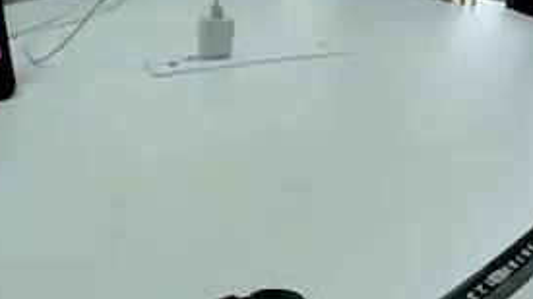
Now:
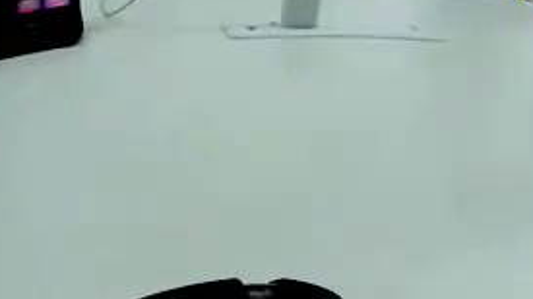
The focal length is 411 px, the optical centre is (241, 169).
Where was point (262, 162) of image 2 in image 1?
[206, 193]
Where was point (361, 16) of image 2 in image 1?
[272, 38]
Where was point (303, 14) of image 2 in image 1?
[219, 46]
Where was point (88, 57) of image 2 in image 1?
[25, 107]
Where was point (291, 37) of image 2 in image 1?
[210, 69]
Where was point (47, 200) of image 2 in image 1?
[24, 254]
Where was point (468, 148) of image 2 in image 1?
[383, 155]
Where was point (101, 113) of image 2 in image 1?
[52, 164]
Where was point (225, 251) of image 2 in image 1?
[191, 276]
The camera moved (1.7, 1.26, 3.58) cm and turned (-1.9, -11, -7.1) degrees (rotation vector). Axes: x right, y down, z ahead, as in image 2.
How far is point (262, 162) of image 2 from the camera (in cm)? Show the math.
Match in image 1: (206, 193)
Lens distortion: small
Without the rotation = (206, 193) rotated by (1.9, 11, 7.1) degrees = (283, 180)
Parallax in x = 283 − 262 = 21 px
Pixels from centre = 283 − 241 = 42 px
Depth = (focal length × move right − pixels from centre × move ahead) / parallax = (411 × 1.7 − 42 × 3.58) / 21 = (698.7 − 150.36) / 21 = 548.34 / 21 = 26.1 cm
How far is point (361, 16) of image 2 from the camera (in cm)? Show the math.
Match in image 1: (272, 38)
Lens distortion: too large to triangulate
Depth ≈ 54.8 cm
